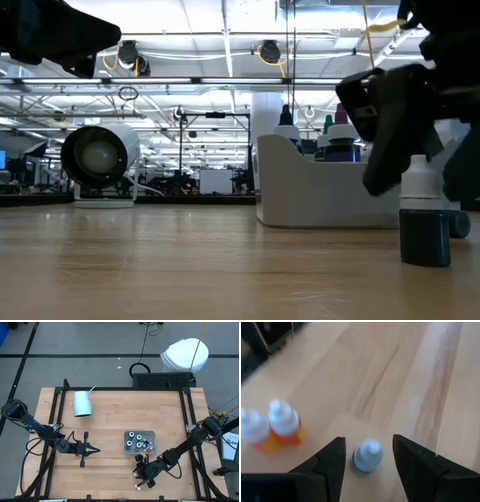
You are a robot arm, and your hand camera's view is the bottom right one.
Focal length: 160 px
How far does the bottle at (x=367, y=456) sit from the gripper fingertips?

about 0.5 inches

